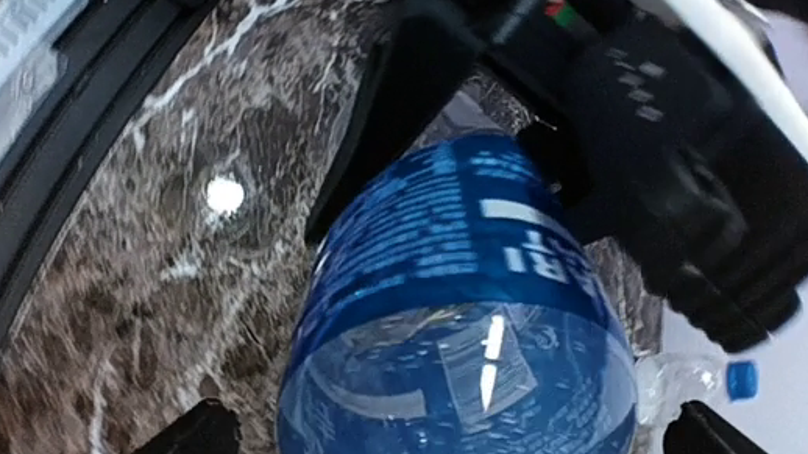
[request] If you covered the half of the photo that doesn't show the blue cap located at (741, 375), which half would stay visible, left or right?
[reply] right
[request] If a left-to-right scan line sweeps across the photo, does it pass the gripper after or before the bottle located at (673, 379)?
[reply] before
